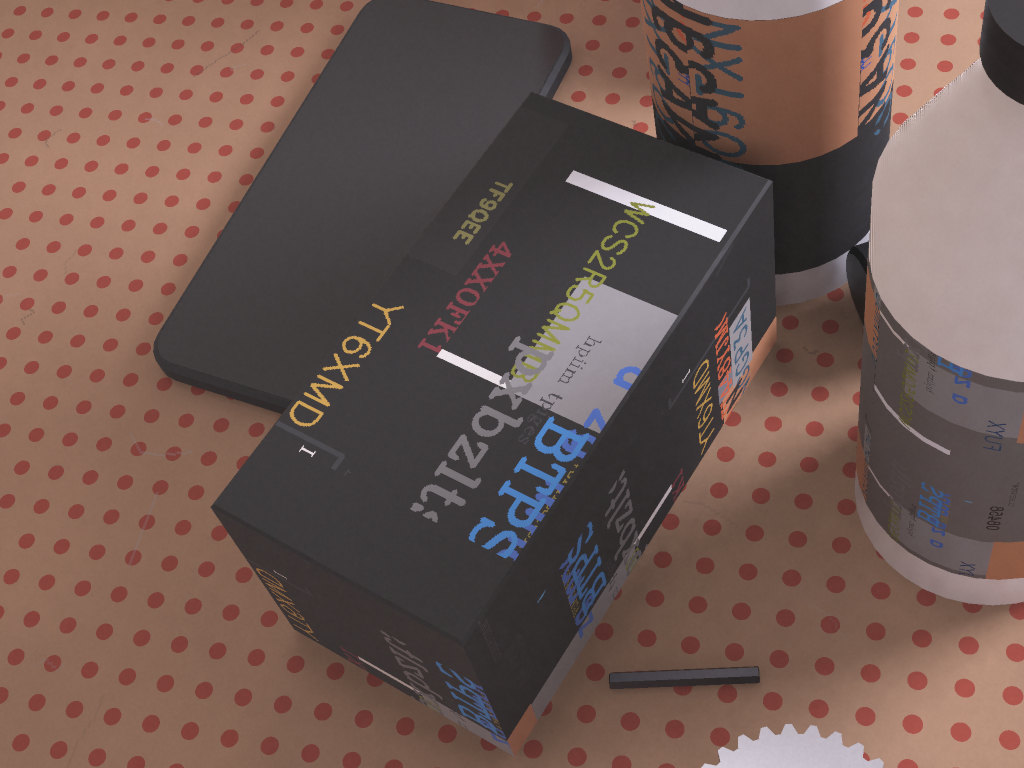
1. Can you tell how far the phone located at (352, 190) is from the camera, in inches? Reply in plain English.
The depth is 18.8 inches.
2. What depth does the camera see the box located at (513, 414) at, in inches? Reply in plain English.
I'd say 13.8 inches.
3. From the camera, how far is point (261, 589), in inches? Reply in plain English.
Depth: 16.5 inches.
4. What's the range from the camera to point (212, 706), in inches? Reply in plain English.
I'd estimate 15.9 inches.
